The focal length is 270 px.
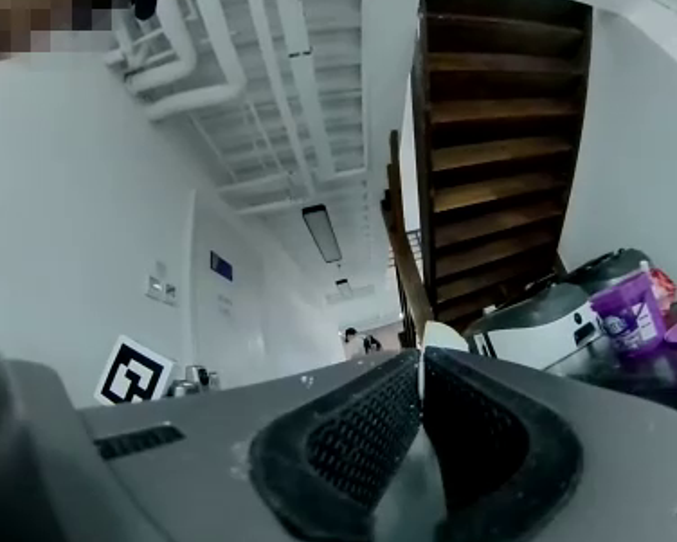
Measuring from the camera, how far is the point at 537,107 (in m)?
1.184

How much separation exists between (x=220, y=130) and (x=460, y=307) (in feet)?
7.499

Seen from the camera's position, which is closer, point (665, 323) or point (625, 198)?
point (665, 323)

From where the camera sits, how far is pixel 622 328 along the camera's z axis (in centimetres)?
39.2

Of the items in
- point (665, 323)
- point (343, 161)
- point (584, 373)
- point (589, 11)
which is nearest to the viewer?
point (665, 323)

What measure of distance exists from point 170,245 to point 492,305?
239.0cm

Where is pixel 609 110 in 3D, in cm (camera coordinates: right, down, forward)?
(166.1, -97.5, 93.9)

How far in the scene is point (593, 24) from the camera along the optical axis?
0.748 m

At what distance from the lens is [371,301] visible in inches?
206.67

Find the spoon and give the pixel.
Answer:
(431, 339)

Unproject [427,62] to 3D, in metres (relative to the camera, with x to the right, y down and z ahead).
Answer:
(0.384, -1.027, 1.035)

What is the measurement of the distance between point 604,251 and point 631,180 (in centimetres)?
59.3

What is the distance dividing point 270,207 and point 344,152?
750mm

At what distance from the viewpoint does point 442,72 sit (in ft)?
3.517

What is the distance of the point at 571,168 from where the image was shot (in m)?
1.408

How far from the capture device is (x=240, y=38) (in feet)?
3.533

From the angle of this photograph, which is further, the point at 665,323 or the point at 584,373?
the point at 584,373

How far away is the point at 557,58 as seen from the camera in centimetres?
101.4
